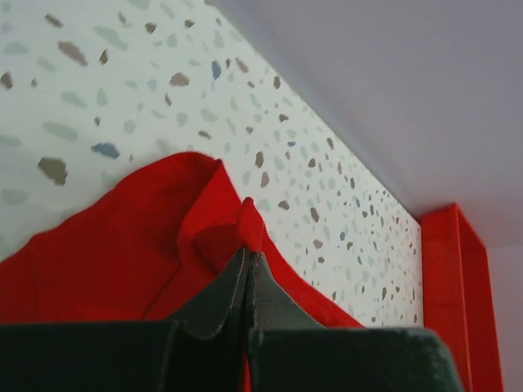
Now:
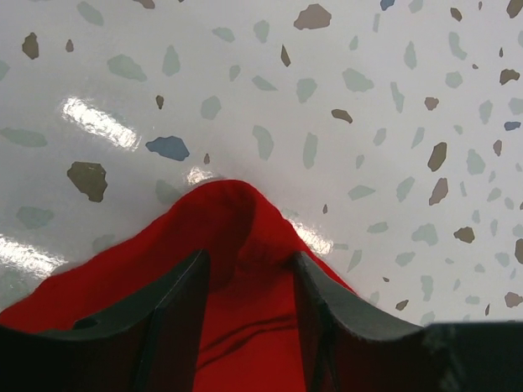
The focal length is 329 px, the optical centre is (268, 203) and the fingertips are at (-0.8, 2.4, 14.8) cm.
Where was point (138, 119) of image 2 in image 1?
[83, 132]
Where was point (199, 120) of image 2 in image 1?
[123, 134]
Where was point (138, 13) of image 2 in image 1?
[78, 67]
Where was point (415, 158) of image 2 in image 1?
[248, 160]
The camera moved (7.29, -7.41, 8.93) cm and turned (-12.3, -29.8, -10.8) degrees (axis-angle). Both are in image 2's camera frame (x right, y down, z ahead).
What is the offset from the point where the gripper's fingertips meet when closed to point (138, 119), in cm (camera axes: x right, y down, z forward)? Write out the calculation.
Same point in image 1: (83, 132)
Lens distortion: small
With the camera's turn undone = (83, 132) rotated by (12.3, 29.8, 10.8) degrees = (286, 50)
Shift in x = 286 − 138 = 148 px
Pixels from centre = 286 − 268 = 18 px
Depth = (focal length × move right − pixels from centre × move ahead) ÷ shift = (329 × 7.29 − 18 × 8.93) ÷ 148 = (2398.41 − 160.74) ÷ 148 = 2237.67 ÷ 148 = 15.1 cm
Right of the camera = (x − centre x) × depth ÷ focal length = (138 − 268) × 15.1 ÷ 329 = -6.0 cm
Down from the camera = (y − centre y) × depth ÷ focal length = (119 − 203) × 15.1 ÷ 329 = -3.9 cm
From the fingertips = (right, down, depth) − fingertips = (-6.0, -3.9, 15.1) − (-0.8, 2.4, 14.8) = (-5.2, -6.3, 0.3) cm
Between the fingers? no
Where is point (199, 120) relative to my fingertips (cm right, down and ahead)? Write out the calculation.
Same point in image 1: (123, 134)
Lens distortion: small
With the camera's turn undone = (123, 134) rotated by (12.3, 29.8, 10.8) degrees = (321, 52)
Shift in x = 321 − 199 = 122 px
Pixels from centre = 321 − 268 = 53 px
Depth = (focal length × move right − pixels from centre × move ahead) ÷ shift = (329 × 7.29 − 53 × 8.93) ÷ 122 = (2398.41 − 473.29) ÷ 122 = 1925.12 ÷ 122 = 15.8 cm
Right of the camera = (x − centre x) × depth ÷ focal length = (199 − 268) × 15.8 ÷ 329 = -3.3 cm
Down from the camera = (y − centre y) × depth ÷ focal length = (120 − 203) × 15.8 ÷ 329 = -4.0 cm
From the fingertips = (right, down, depth) − fingertips = (-3.3, -4.0, 15.8) − (-0.8, 2.4, 14.8) = (-2.5, -6.4, 1.0) cm
Between the fingers? no
